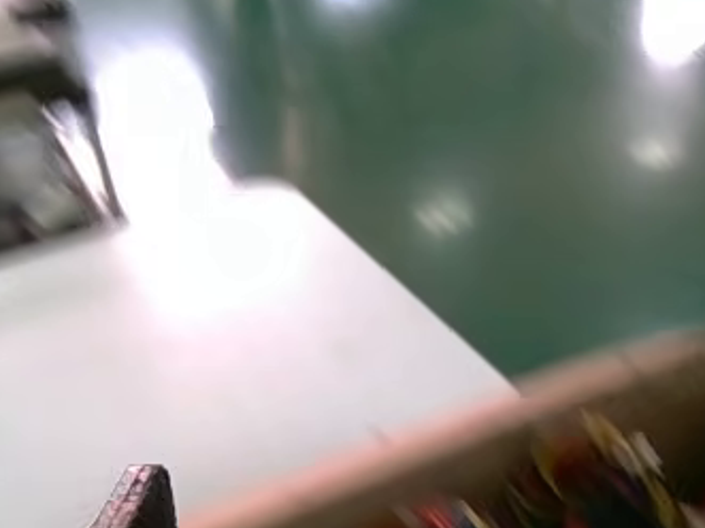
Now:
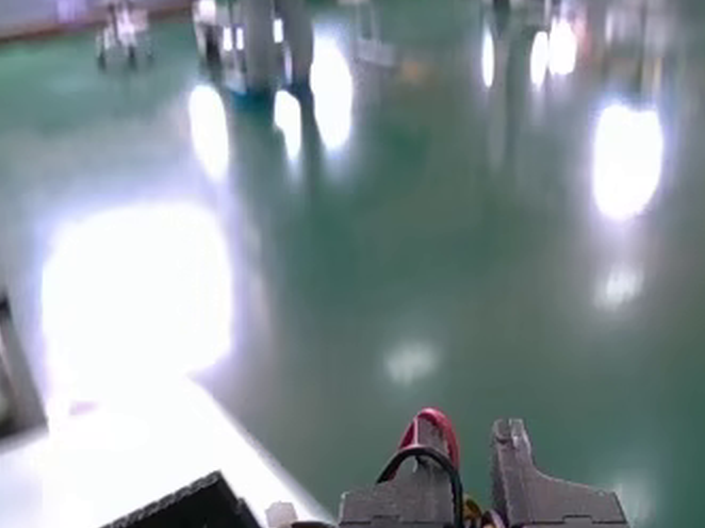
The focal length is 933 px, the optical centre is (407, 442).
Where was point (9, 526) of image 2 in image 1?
[118, 303]
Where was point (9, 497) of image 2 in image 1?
[115, 276]
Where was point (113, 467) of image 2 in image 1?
[214, 253]
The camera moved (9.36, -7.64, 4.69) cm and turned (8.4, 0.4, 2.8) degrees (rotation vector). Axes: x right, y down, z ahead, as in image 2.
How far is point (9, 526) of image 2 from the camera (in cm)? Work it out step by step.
Match in image 1: (118, 303)
Lens distortion: small
Without the rotation = (118, 303) rotated by (-8.4, -0.4, -2.8) degrees = (111, 455)
Parallax in x = 111 − 9 = 102 px
Pixels from centre = 111 − 407 = -296 px
Depth = (focal length × move right − pixels from centre × move ahead) / parallax = (933 × 9.36 − (-296) × 4.69) / 102 = (8732.88 − (-1388.24)) / 102 = 10121.12 / 102 = 99.2 cm
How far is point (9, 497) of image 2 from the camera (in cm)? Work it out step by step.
Match in image 1: (115, 276)
Lens distortion: small
Without the rotation = (115, 276) rotated by (-8.4, -0.4, -2.8) degrees = (108, 429)
Parallax in x = 108 − 9 = 99 px
Pixels from centre = 108 − 407 = -299 px
Depth = (focal length × move right − pixels from centre × move ahead) / parallax = (933 × 9.36 − (-299) × 4.69) / 99 = (8732.88 − (-1402.31)) / 99 = 10135.19 / 99 = 102.4 cm
